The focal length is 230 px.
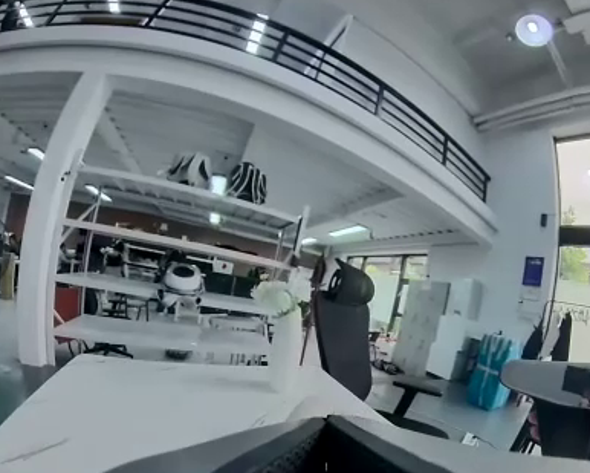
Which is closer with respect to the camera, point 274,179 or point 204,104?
point 204,104

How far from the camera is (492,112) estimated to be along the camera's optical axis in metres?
3.313

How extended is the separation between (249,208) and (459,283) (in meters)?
3.328

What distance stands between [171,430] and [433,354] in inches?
154.99

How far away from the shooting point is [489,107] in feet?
11.463

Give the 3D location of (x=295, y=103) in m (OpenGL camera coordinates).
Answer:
(-0.014, 1.201, -2.059)

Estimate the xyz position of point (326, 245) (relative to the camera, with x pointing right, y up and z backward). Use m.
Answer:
(0.812, -0.226, -6.061)

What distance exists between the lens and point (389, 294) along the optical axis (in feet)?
16.757

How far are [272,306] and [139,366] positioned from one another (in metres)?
0.383

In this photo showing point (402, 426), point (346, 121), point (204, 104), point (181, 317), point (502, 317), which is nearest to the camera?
point (402, 426)

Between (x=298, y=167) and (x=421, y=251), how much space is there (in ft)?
10.555

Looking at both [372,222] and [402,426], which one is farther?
[372,222]

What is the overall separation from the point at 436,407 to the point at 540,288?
7.727 feet

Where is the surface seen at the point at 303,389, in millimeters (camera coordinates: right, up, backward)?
(13, -373, -486)

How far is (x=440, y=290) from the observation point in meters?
3.363

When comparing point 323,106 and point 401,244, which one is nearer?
point 323,106

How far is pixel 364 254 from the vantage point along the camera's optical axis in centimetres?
587.5

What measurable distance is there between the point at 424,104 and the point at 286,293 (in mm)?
4095

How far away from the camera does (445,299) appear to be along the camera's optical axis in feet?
10.585

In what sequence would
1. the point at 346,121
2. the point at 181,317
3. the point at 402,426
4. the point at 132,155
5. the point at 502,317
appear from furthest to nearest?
1. the point at 181,317
2. the point at 132,155
3. the point at 502,317
4. the point at 346,121
5. the point at 402,426

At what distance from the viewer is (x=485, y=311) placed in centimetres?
281.6

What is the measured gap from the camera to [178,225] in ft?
20.370

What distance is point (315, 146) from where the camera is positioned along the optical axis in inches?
89.67
